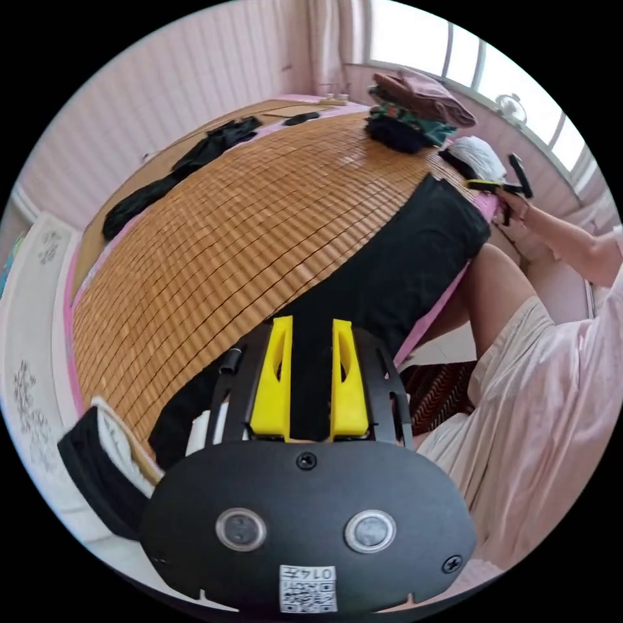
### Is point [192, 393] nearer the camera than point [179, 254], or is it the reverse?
Point [192, 393]

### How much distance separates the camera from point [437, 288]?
Approx. 409 millimetres

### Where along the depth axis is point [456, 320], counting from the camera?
Approx. 630 millimetres

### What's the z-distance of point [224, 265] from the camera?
Approx. 443 millimetres

